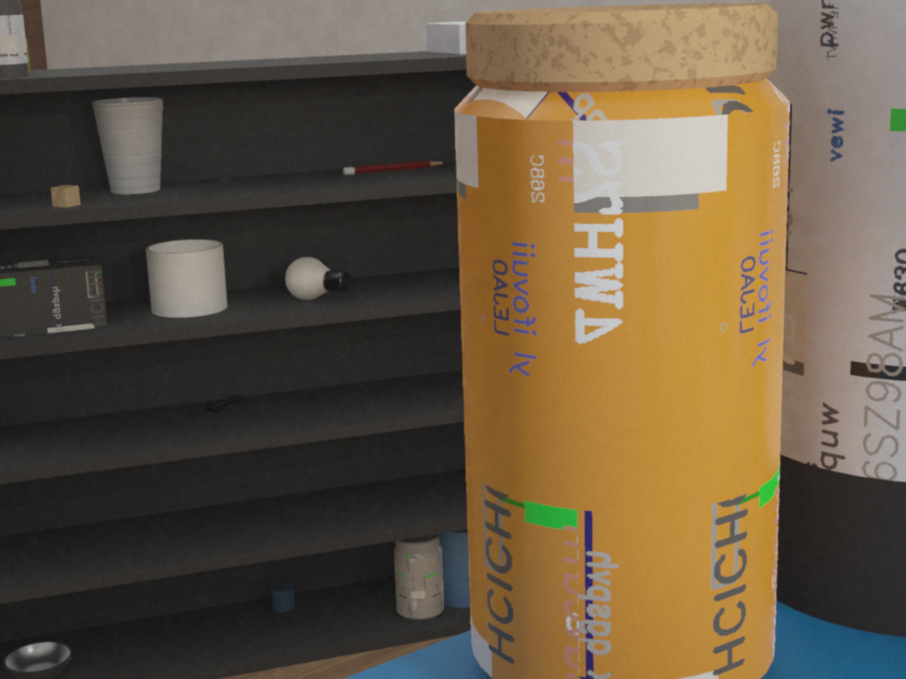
which of the point at x=876, y=425 and the jar near x=623, y=338 does the camera see from farther away
Answer:
The point at x=876, y=425
What distance separates the point at x=85, y=471 from the camera?
Answer:
1.600 meters
Which of the point at x=567, y=574 and the point at x=263, y=482 is the camera farther from?
Answer:
The point at x=263, y=482
What is the direct line distance between the point at x=85, y=471 and the jar near x=623, y=338?
Answer:
1.413 meters
How far from the point at x=740, y=43 is the point at x=536, y=363?
Answer:
0.074 meters
